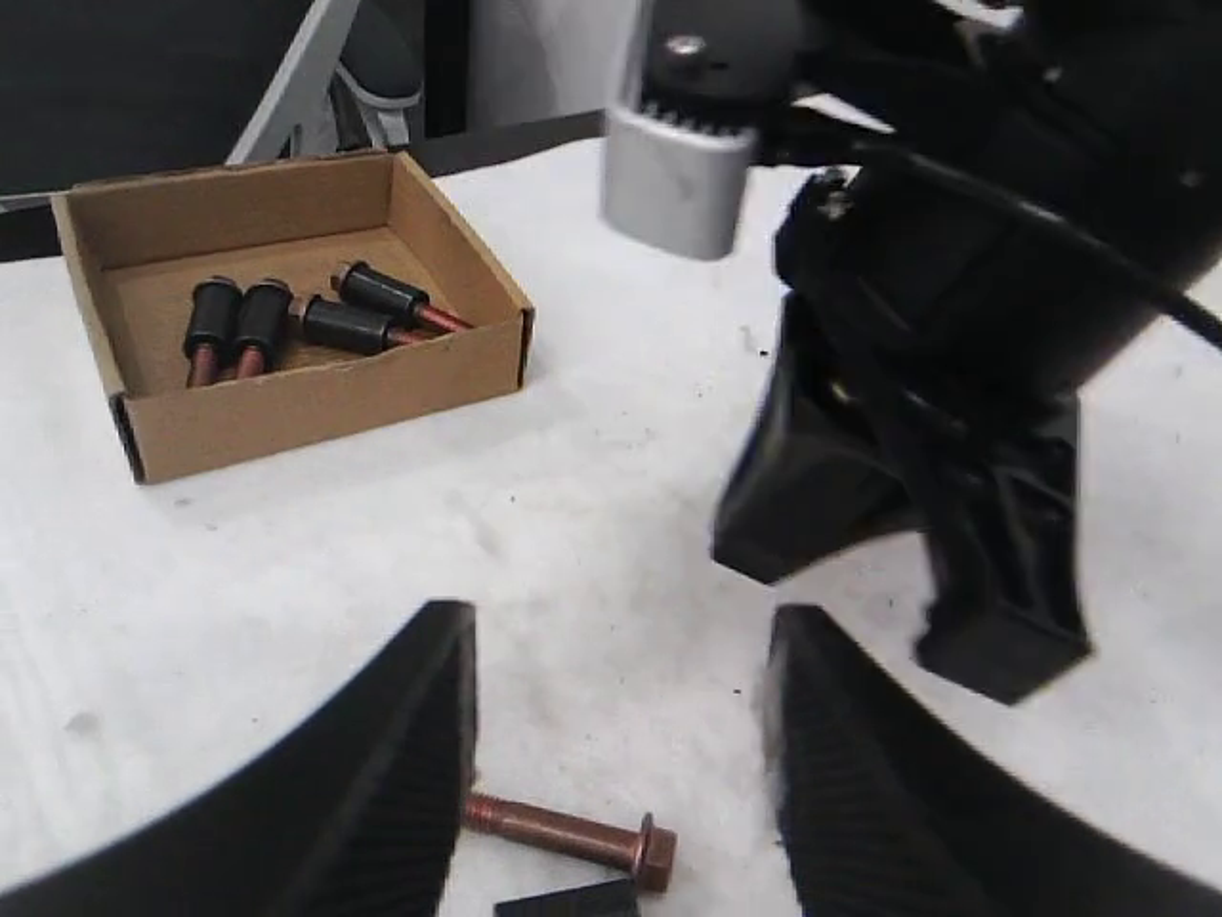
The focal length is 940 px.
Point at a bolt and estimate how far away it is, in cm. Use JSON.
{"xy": [568, 833], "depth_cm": 24.1}
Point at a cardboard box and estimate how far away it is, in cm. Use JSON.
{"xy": [468, 258], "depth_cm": 40.7}
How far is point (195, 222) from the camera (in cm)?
43.8
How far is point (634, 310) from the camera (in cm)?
45.3
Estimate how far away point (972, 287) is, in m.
0.173
